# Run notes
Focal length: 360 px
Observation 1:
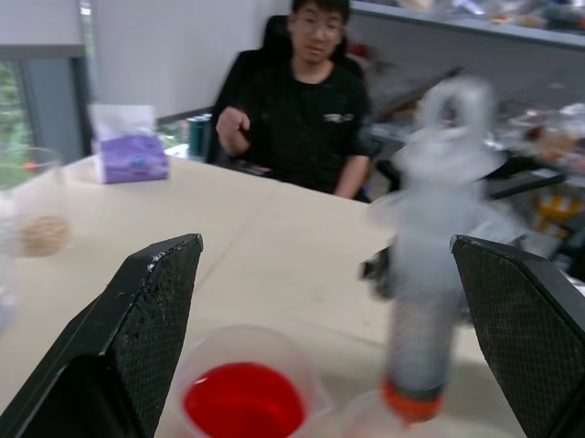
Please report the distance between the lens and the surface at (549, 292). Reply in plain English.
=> 65 mm from the camera.
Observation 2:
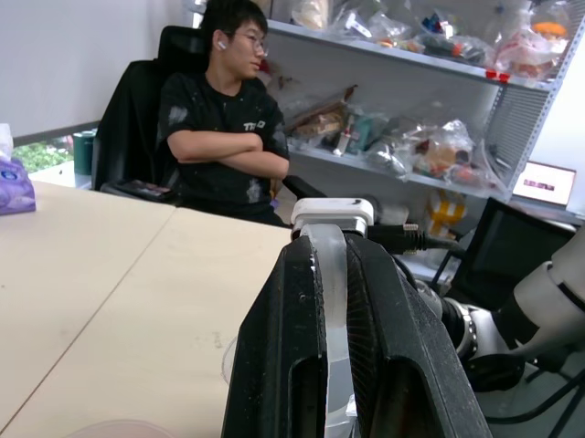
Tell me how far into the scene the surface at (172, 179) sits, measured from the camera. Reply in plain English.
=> Looks like 1122 mm.
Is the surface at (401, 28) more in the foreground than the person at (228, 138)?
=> No.
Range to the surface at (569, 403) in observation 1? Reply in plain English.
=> 61 mm from the camera.
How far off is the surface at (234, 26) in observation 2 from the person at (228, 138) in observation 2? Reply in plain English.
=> About 316 mm, straight-line.
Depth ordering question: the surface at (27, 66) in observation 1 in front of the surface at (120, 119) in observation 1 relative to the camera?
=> No.
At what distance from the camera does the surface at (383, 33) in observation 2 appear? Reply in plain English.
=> Roughly 1401 mm.
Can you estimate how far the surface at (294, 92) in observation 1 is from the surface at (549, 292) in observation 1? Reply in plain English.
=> Best guess: 1142 mm.
